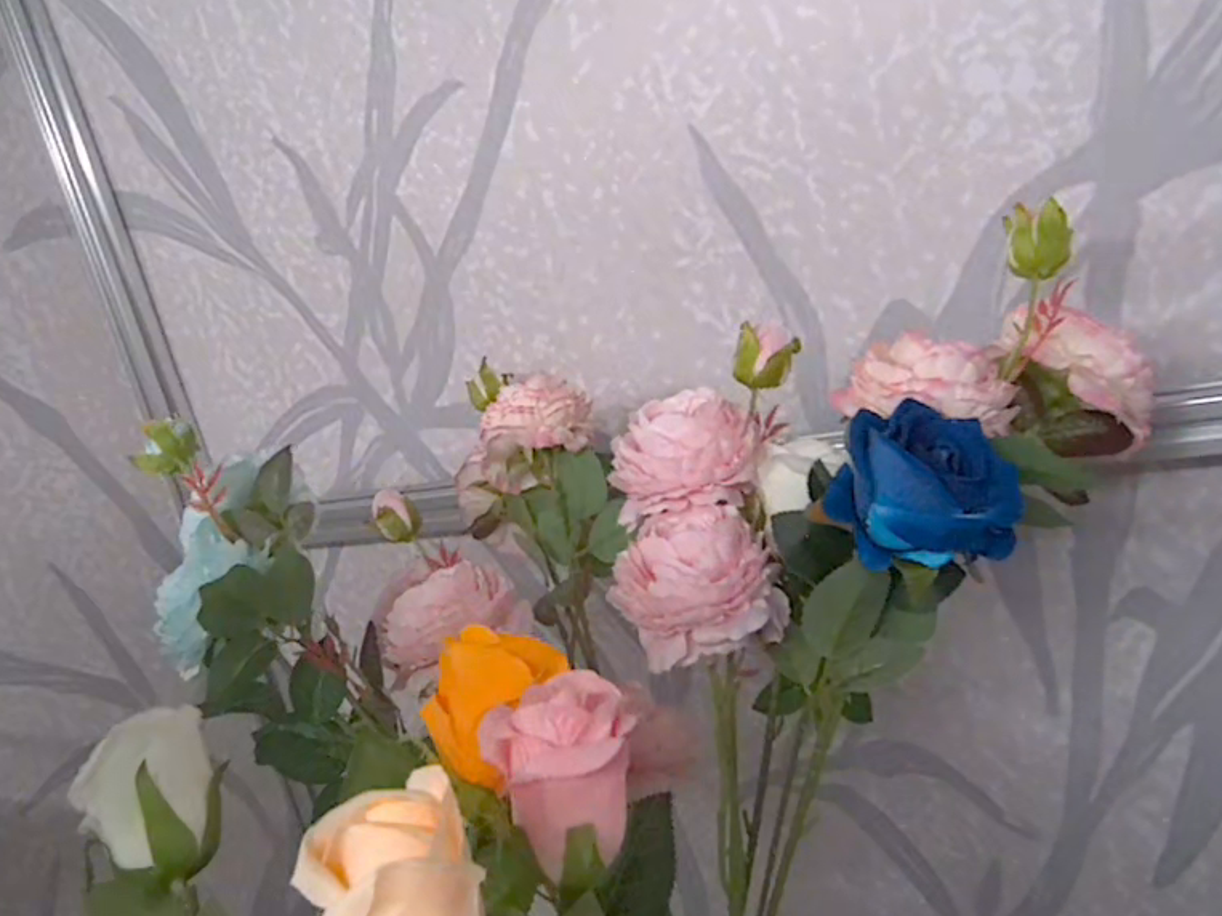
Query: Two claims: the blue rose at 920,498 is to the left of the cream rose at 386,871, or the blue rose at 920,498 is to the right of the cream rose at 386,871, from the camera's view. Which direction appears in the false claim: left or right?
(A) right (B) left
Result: (B) left
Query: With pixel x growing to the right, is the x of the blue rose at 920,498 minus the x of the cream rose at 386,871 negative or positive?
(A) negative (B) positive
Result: (B) positive
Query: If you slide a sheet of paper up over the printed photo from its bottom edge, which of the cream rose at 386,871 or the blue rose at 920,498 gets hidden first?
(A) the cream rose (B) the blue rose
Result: (A) the cream rose
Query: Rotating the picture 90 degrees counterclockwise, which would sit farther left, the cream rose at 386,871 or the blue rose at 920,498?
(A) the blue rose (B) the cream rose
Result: (A) the blue rose
